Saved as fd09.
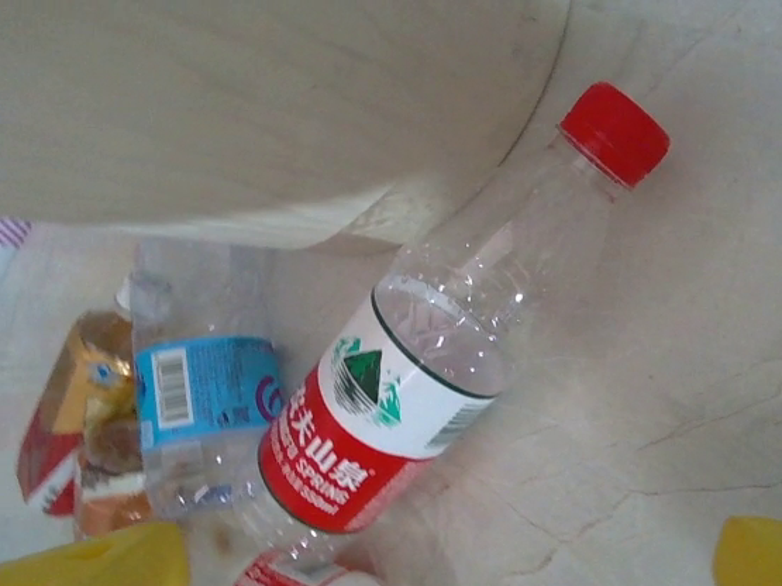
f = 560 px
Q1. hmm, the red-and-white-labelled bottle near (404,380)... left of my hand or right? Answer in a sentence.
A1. With respect to the fingers, the red-and-white-labelled bottle near (404,380) is located on the left.

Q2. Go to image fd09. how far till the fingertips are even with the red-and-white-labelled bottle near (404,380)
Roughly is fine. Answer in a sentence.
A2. The approach depth from the fingertips to the red-and-white-labelled bottle near (404,380) is about 4 inches.

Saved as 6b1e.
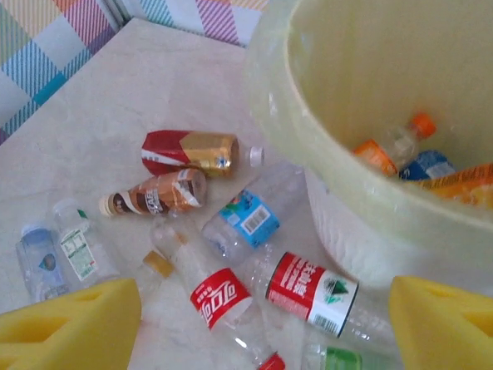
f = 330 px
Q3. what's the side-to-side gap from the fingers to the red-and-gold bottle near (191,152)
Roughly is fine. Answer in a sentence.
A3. To line the gripper up with the red-and-gold bottle near (191,152), it needs to move 4 inches to the left.

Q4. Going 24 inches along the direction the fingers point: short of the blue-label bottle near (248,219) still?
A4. no

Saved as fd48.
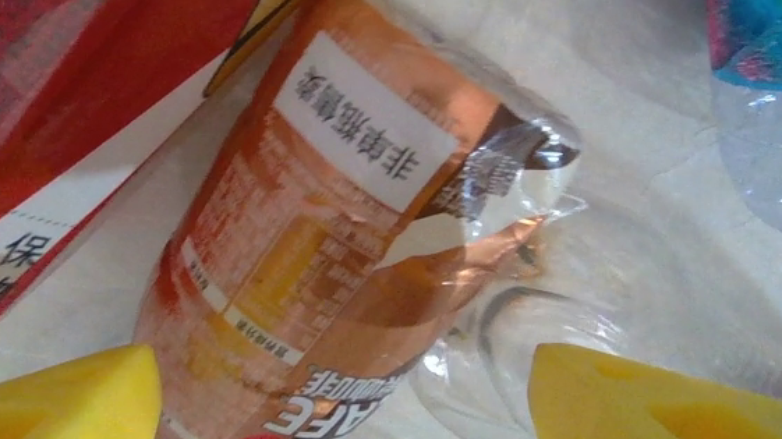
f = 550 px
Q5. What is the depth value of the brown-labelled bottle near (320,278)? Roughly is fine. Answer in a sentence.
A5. Relative to the camera, the brown-labelled bottle near (320,278) sits at a depth of 3 inches.

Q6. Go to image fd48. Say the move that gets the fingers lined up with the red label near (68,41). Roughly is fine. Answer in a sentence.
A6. To aim the arm at the red label near (68,41), jog it 1 inch to the left and 2 inches up.

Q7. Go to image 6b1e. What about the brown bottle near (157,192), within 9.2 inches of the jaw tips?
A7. no

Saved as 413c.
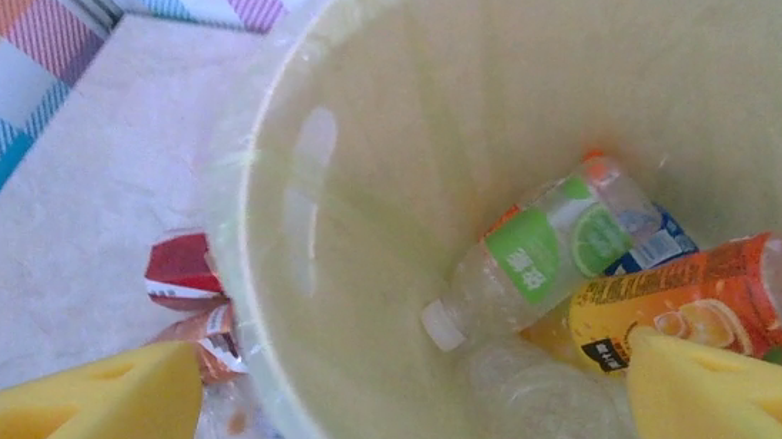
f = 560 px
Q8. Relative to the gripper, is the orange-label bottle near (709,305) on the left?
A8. no

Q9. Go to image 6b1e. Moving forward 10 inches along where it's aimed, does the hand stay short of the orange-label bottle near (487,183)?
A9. no

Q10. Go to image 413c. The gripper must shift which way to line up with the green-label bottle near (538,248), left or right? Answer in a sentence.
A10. Relative to my fingers, the green-label bottle near (538,248) is on my right.

